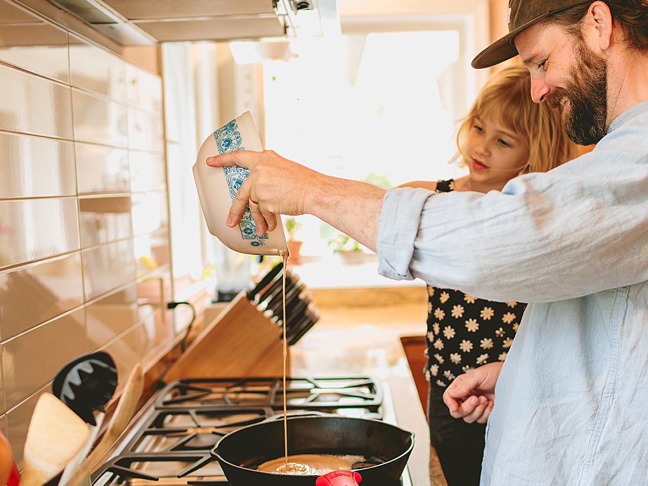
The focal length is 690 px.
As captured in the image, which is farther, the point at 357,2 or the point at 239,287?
the point at 357,2

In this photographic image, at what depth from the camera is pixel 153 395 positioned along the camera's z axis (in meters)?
1.57

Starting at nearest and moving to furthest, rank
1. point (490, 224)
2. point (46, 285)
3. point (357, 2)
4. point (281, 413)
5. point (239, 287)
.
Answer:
1. point (490, 224)
2. point (46, 285)
3. point (281, 413)
4. point (239, 287)
5. point (357, 2)

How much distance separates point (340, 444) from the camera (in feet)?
3.82

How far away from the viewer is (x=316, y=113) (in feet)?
10.4

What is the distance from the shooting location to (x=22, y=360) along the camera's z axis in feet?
3.40

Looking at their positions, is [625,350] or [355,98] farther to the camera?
[355,98]

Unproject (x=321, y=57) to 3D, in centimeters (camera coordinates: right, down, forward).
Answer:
(-1, -84, 312)

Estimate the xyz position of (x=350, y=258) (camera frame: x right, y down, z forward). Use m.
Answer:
(0.13, 0.07, 3.26)

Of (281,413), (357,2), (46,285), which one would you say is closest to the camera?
(46,285)

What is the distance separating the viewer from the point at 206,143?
0.98m

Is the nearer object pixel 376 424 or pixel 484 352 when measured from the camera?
pixel 376 424

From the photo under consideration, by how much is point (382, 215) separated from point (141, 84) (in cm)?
114

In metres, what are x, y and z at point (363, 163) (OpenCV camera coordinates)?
(0.18, -0.37, 3.20)

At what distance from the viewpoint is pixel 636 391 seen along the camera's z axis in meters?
0.74

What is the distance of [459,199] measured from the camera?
715mm

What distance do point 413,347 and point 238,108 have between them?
4.02 feet

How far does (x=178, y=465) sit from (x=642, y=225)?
2.87ft

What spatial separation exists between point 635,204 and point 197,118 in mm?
2228

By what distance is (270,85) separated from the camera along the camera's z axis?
10.5 ft

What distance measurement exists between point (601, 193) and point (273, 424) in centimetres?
70

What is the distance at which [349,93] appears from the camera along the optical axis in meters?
3.17

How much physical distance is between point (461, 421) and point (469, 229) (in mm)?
980
